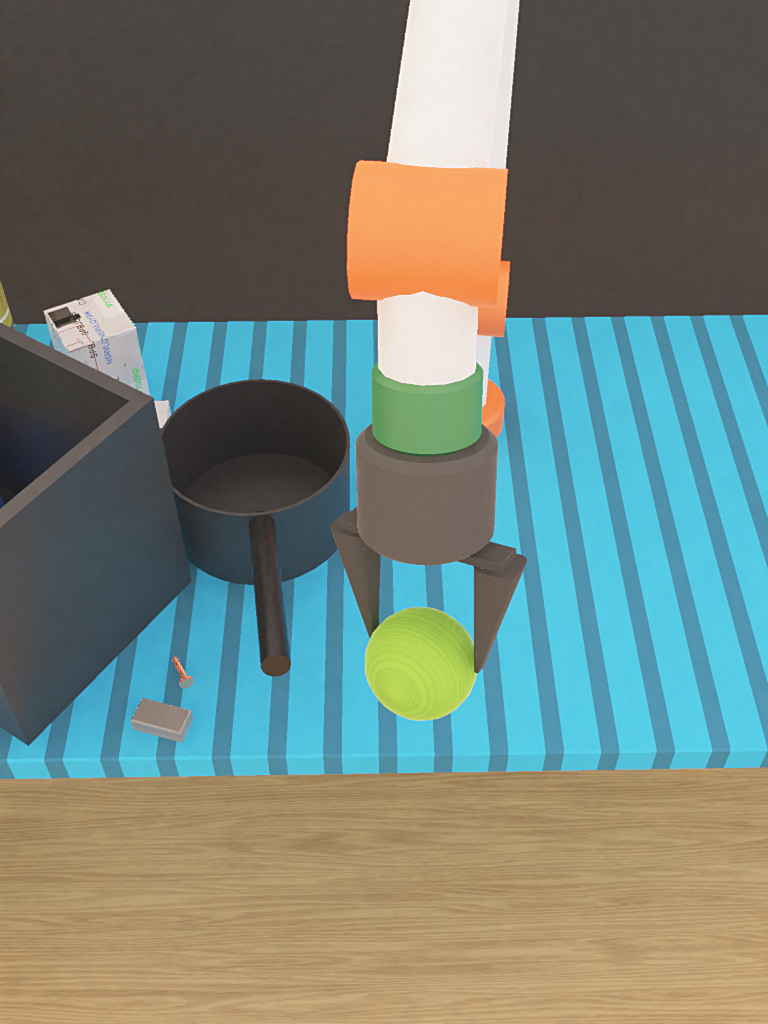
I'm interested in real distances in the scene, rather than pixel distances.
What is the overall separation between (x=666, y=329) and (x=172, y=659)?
2.150 feet

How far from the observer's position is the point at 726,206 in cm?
140.5

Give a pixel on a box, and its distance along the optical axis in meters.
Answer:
[99,337], 1.099 meters

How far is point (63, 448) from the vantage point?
965 millimetres

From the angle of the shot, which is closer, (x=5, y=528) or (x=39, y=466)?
(x=5, y=528)

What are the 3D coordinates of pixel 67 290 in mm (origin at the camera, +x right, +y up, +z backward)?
(-411, 288, -1484)

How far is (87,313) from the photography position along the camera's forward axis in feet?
3.69

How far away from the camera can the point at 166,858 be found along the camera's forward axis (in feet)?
5.45

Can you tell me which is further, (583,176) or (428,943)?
(428,943)

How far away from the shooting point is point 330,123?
4.314ft

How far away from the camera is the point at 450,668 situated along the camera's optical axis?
662 mm

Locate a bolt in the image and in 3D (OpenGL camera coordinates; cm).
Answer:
(184, 678), at (-16.3, -13.6, -93.5)

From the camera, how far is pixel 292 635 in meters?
0.98

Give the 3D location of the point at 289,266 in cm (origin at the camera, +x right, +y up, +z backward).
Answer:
(-12.1, 31.4, -146.1)

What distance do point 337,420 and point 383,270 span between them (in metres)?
0.49

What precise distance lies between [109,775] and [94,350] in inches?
16.38

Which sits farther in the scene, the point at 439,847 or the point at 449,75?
the point at 439,847

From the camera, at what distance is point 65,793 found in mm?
1731

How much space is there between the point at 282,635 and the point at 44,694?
0.21 meters
